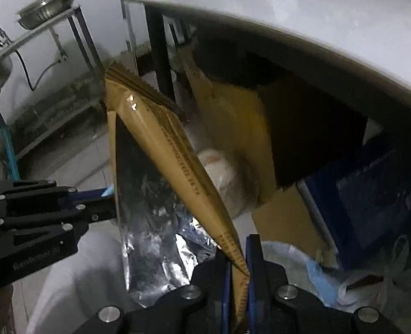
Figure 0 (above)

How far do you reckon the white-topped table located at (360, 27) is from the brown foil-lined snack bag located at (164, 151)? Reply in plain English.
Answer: The distance is about 16 cm.
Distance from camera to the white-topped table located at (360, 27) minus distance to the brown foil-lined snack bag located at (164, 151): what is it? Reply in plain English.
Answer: It's 5 cm deeper.
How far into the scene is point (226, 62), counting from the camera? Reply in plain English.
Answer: Depth: 51 cm.
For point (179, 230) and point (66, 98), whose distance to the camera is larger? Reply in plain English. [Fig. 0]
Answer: Point (66, 98) is deeper.
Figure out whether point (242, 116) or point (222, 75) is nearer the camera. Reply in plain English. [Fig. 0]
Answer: Point (222, 75) is closer.
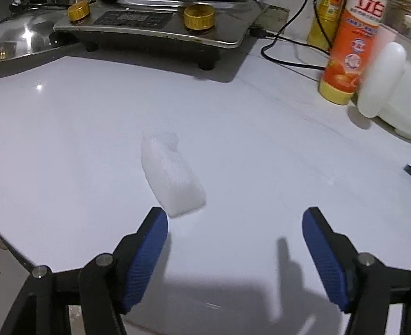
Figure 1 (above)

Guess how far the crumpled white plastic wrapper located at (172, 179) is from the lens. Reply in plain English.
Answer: I'd estimate 16 cm.
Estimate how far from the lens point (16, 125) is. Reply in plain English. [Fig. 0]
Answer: 137 cm or so.
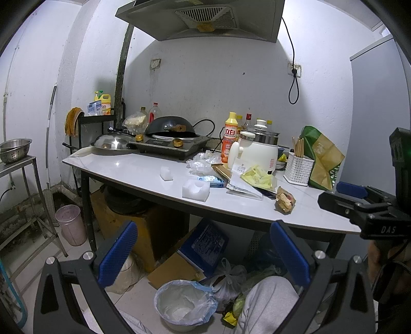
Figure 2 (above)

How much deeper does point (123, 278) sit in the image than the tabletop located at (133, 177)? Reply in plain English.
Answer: Close to 16 cm.
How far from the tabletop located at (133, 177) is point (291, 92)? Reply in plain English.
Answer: 99 cm
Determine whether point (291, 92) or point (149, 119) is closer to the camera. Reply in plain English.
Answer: Point (291, 92) sits closer.
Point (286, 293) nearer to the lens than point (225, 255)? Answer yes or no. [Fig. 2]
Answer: yes
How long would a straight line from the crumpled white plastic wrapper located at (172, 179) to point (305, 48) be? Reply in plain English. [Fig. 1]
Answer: ~52 cm
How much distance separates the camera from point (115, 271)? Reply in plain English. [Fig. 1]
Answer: 8 cm from the camera.
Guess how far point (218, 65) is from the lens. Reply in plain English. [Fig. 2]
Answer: 86 cm from the camera.
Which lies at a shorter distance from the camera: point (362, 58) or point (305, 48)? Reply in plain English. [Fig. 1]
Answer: Point (362, 58) is closest.
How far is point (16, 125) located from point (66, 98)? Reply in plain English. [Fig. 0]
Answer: I get 40 cm.
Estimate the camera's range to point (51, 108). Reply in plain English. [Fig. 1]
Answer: About 24 cm.
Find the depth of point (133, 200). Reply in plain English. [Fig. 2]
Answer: Roughly 62 cm from the viewpoint.
